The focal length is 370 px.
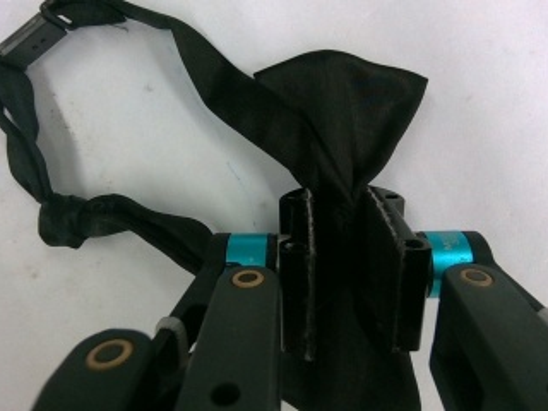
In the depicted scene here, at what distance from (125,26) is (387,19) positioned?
0.263 feet

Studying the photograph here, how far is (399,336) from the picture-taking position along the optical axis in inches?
2.91

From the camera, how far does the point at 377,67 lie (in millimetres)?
86

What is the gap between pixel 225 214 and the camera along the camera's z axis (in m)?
0.115

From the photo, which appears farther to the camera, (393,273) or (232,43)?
(232,43)

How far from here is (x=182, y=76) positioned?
0.116m

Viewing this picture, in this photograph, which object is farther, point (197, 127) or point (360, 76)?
point (197, 127)

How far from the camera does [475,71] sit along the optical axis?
0.107m

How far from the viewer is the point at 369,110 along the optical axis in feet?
0.281

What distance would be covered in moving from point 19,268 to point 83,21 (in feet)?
0.257

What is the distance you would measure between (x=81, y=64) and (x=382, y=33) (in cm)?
9.3

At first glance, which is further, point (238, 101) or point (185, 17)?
point (185, 17)

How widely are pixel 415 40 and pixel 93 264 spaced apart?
0.395 feet

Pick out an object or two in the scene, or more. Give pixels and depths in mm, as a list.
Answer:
- looped strap (14, 129): 115 mm

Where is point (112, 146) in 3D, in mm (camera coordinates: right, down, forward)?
(-50, -18, 118)

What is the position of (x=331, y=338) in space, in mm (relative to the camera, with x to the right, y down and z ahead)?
(13, 31, 85)

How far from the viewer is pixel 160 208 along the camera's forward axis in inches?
4.62

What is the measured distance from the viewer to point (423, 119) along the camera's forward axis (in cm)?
10.9
